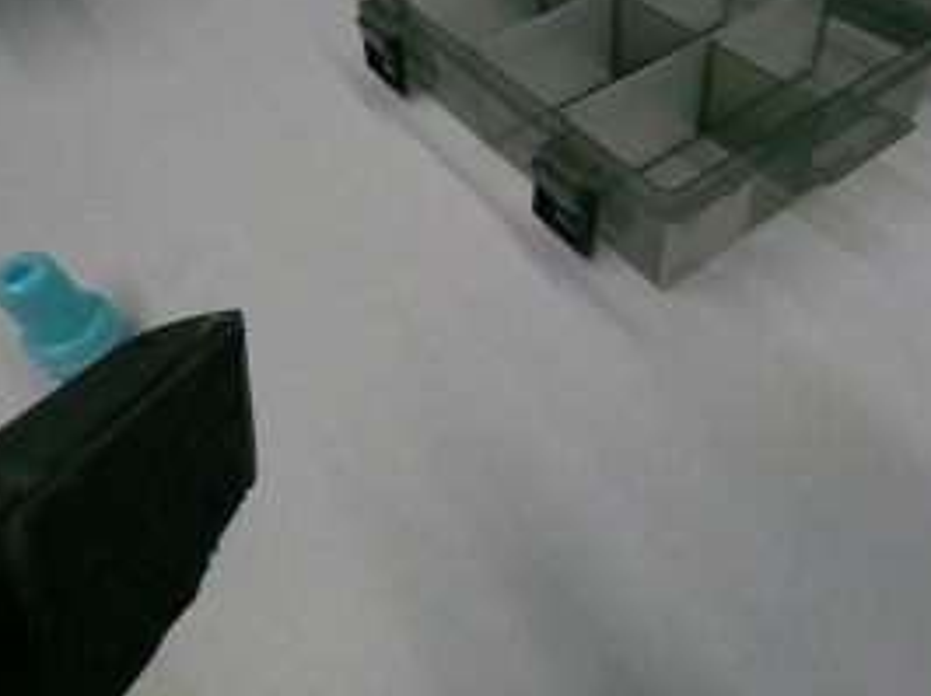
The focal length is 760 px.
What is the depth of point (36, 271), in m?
0.210
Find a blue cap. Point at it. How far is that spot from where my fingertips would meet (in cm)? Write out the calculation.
Where the fingertips would meet: at (605, 323), depth ≈ 11.2 cm
Blue cap: at (68, 323), depth ≈ 21.9 cm
Ahead = object depth − fingertip depth = 21.9 − 11.2 = 10.7 cm
Right of the fingertips ≈ -14.7 cm
Down from the fingertips ≈ 0.6 cm
Distance = √(ahead² + right² + down²) = √(10.7² + (-14.7)² + 0.6²) = 18.2 cm
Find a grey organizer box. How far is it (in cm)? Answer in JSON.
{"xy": [677, 36], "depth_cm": 26.3}
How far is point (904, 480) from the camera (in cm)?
18.7
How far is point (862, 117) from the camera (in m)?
0.233
